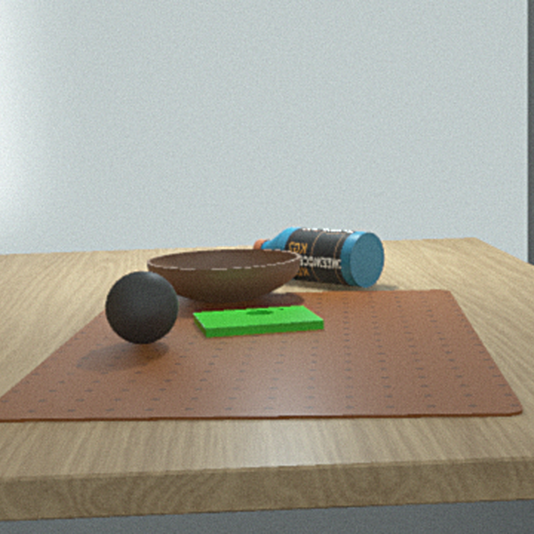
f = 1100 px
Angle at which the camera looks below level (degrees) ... 8
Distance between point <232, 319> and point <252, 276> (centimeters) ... 11.0
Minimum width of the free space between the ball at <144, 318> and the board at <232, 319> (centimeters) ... 3.1
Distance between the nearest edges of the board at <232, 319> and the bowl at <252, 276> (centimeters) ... 5.4
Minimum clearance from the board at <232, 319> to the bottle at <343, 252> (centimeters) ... 16.5
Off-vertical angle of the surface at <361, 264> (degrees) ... 0
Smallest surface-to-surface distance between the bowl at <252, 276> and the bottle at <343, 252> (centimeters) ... 3.8
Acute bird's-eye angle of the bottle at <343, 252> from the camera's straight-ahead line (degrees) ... 47
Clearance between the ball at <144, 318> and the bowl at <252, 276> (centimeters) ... 13.2
